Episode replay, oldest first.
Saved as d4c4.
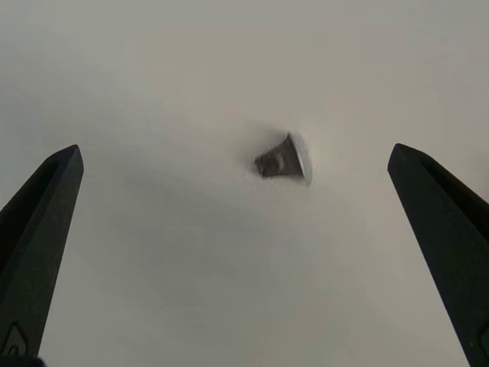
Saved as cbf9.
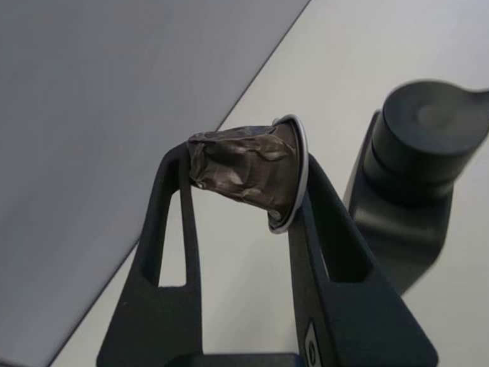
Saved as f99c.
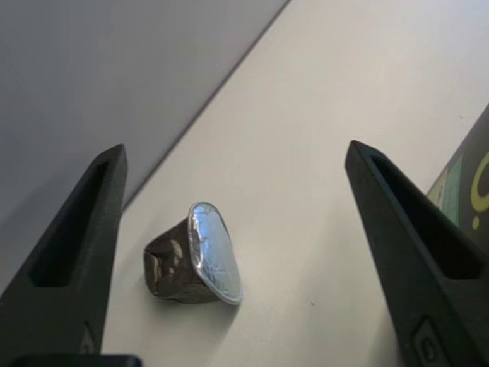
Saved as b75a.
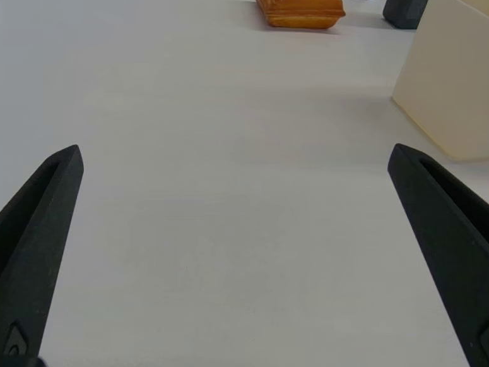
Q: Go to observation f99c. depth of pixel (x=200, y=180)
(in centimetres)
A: 19.1 centimetres, roughly.
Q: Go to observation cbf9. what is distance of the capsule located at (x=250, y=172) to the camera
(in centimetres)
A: Close to 10.4 centimetres.
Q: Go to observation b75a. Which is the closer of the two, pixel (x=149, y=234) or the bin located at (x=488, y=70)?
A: Pixel (x=149, y=234), by the look of it.
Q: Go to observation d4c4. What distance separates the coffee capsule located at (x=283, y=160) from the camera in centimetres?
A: Around 23.6 centimetres.
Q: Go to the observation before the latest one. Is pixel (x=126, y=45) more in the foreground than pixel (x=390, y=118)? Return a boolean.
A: true
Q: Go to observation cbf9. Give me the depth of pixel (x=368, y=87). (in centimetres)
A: It's about 33.6 centimetres away.
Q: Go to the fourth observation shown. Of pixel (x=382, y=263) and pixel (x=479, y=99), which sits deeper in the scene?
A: That would be pixel (x=479, y=99).
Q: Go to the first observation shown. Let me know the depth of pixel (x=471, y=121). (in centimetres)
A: The camera is 26.7 centimetres from pixel (x=471, y=121).
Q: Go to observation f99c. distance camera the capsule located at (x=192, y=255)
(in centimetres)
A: 14.0 centimetres.
